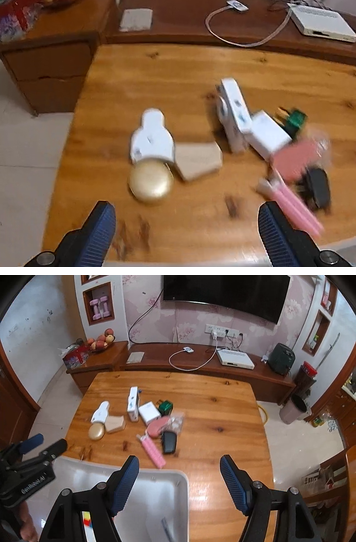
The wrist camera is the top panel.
What's the actual width across the gold compact at column 151, row 183?
About 55 millimetres
What's the actual width across the beige box at column 199, row 161?
About 59 millimetres
What's the camera's distance to the gold compact at column 151, row 183?
About 310 millimetres
The pink comb at column 294, row 209 — depth?
About 291 millimetres
